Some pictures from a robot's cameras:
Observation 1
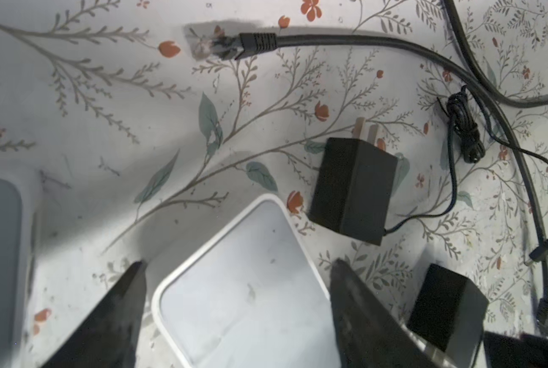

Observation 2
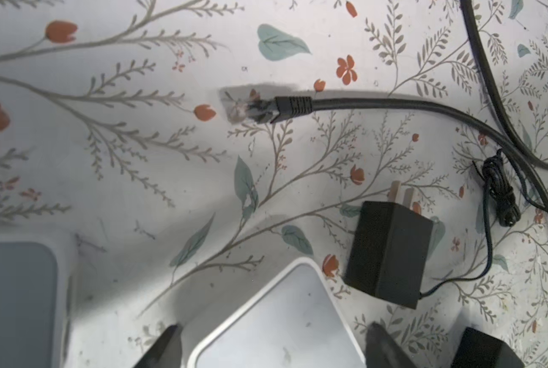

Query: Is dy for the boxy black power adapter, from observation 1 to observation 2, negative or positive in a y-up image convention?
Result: negative
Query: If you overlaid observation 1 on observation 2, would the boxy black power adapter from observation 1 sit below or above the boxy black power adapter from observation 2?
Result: above
